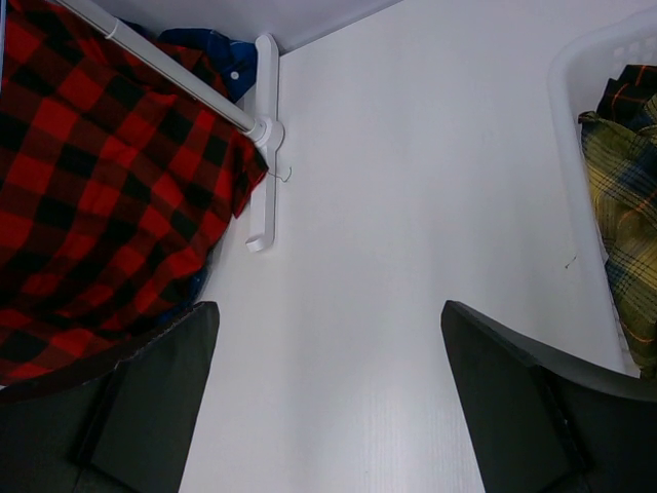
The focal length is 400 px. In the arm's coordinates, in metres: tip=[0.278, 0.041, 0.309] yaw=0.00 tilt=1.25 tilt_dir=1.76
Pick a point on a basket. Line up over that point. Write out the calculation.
Basket: at (596, 57)
Spot straight below the gripper: (480, 356)
Offset right in the picture ≈ 0.137 m
Offset up in the picture ≈ 0.222 m
Picture right, in the arm's axes = (cos(yaw), sin(yaw)) = (cos(0.00), sin(0.00)) = (1.000, 0.000)
Picture up, in the arm's axes = (-sin(yaw), cos(yaw)) = (0.000, 1.000)
Move = offset right × picture right + offset up × picture up = 0.137 × (1.000, 0.000) + 0.222 × (0.000, 1.000) = (0.137, 0.222) m
New position = tip + move = (0.278, 0.041) + (0.137, 0.222) = (0.415, 0.263) m
Length of the move = √(0.137² + 0.222²) = 0.261 m
Lined up before moving (within 0.02 m)? 0.261 ≥ 0.02, so no
